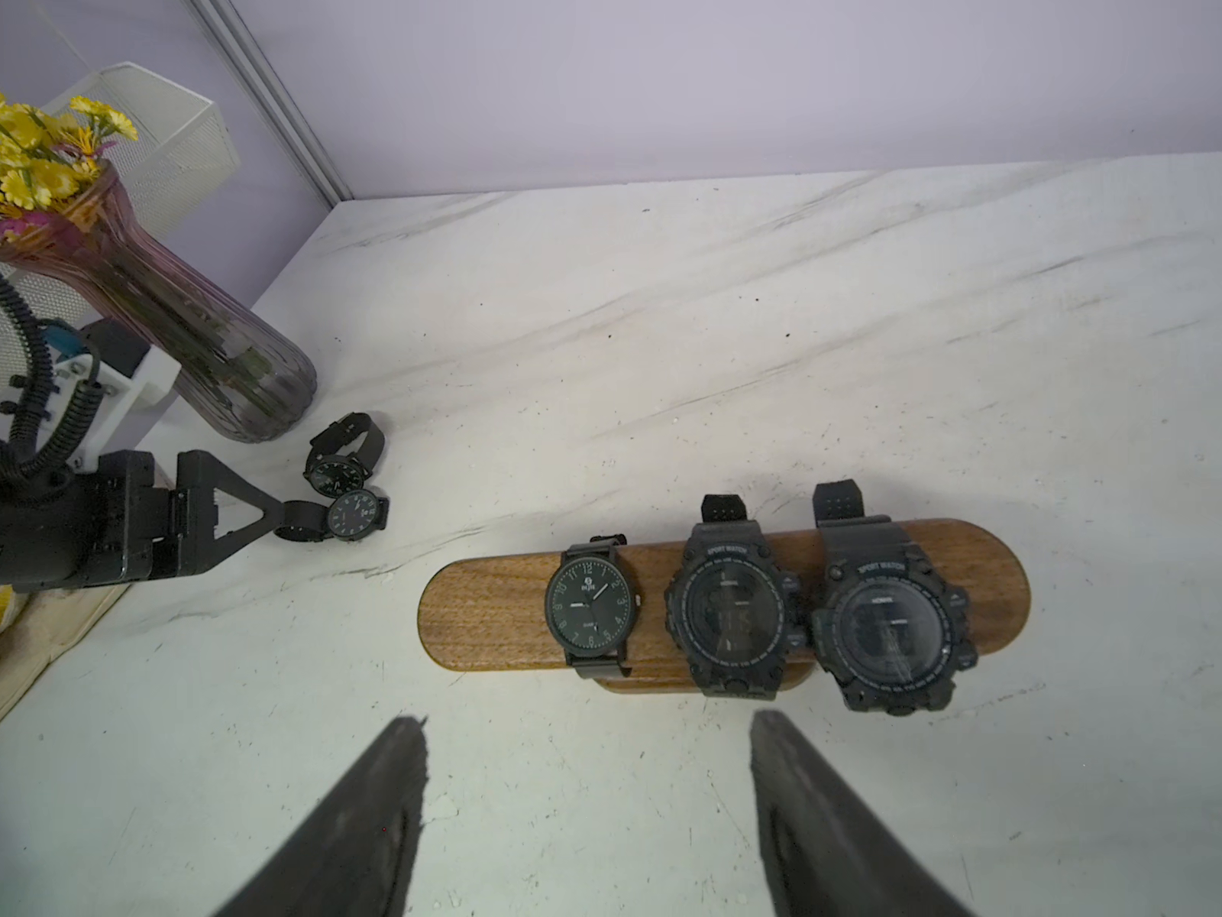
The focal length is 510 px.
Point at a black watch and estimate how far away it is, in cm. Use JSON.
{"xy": [593, 600], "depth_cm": 22.4}
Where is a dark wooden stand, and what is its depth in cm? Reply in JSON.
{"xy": [480, 609], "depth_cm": 24.4}
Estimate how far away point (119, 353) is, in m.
0.304
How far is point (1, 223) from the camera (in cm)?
32.3
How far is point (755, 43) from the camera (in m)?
0.433
